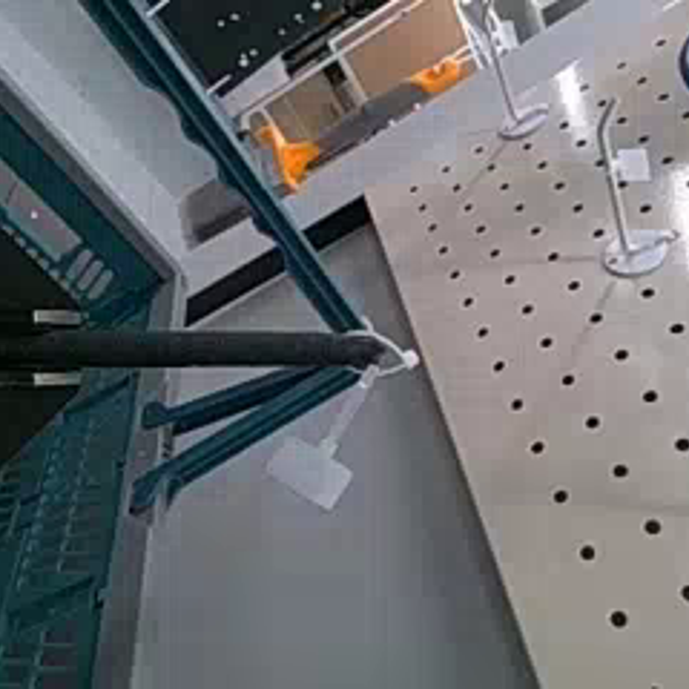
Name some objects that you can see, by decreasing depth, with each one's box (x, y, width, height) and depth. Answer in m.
- orange plastic clamp: [256, 126, 66, 66]; 0.461 m
- orange plastic clamp: [408, 57, 57, 38]; 0.423 m
- white pegboard hook: [597, 98, 81, 180]; 0.346 m

